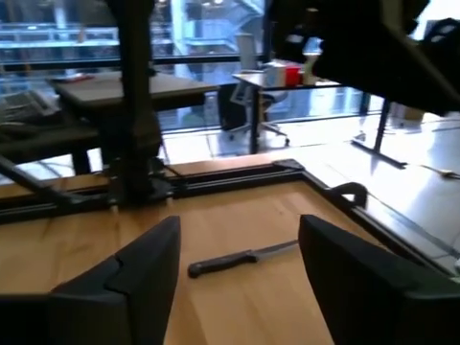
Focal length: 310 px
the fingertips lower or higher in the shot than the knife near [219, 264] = higher
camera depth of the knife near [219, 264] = 44.6 cm
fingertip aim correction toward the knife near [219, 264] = 0.5 cm to the left and 22.5 cm down
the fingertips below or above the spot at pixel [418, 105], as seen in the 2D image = below
